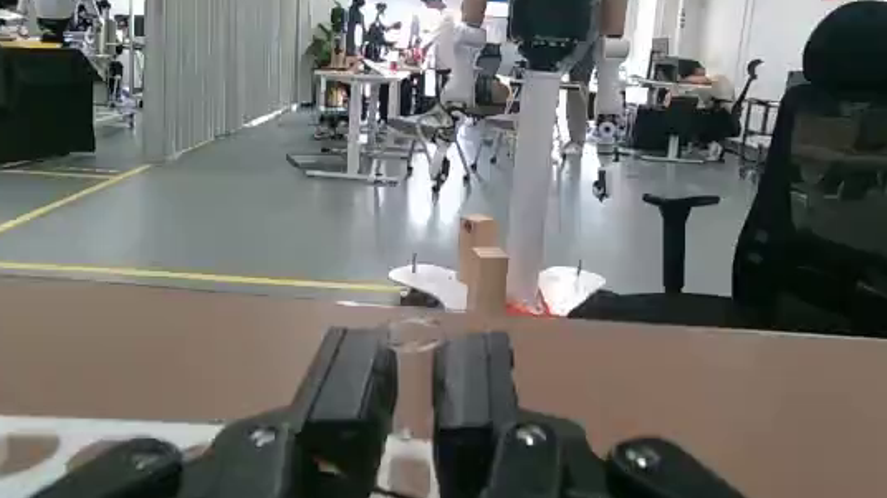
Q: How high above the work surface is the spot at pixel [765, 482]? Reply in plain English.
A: It's 0.0 cm up.
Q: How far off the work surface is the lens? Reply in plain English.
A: The camera is at 20.5 cm.
